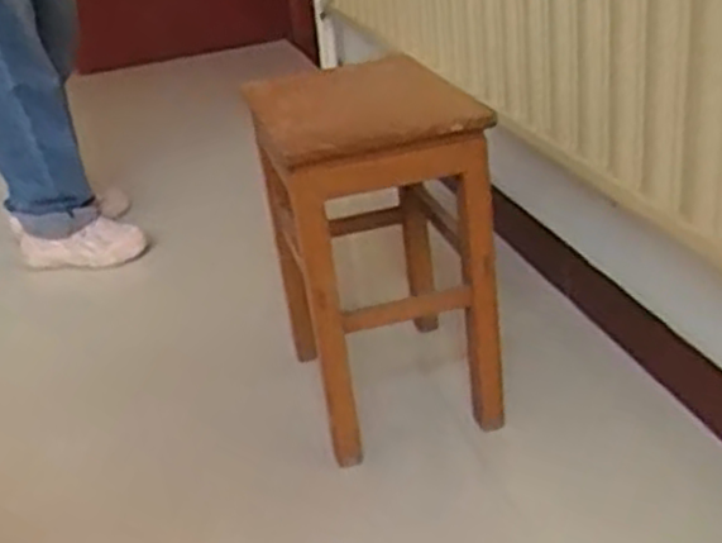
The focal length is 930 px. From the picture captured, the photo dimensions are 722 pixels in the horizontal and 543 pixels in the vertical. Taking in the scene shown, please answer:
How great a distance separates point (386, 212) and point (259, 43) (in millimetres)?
1673

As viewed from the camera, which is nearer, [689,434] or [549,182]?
[689,434]

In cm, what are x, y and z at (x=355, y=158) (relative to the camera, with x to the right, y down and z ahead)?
(-0.5, -12.2, 100.9)

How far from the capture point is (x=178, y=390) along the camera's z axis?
1808 mm

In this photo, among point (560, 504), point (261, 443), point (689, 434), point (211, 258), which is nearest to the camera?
point (689, 434)

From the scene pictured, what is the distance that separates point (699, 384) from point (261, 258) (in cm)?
94.6

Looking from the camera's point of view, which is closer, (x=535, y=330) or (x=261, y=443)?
(x=535, y=330)

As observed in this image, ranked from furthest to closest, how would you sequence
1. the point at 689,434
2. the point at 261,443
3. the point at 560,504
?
the point at 261,443 → the point at 560,504 → the point at 689,434

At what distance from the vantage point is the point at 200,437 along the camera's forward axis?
1.746 m

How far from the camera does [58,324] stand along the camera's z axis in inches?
84.74

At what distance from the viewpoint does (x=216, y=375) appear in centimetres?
176.1

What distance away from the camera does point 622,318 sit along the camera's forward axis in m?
1.295

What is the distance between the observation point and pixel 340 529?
1541 millimetres

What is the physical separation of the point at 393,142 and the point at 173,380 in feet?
3.141

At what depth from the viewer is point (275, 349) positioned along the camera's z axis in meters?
1.666

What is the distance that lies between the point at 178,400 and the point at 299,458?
0.320 meters

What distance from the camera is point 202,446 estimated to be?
1.737 m

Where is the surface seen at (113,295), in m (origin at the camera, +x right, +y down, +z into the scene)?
(-0.559, 0.054, 2.119)

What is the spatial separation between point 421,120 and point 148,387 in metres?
1.032

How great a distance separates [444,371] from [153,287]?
85.7 centimetres

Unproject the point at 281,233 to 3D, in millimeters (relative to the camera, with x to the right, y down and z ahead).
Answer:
(-109, -52, 1284)

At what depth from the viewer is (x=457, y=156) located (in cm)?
103.3

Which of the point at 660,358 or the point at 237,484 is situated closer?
the point at 660,358
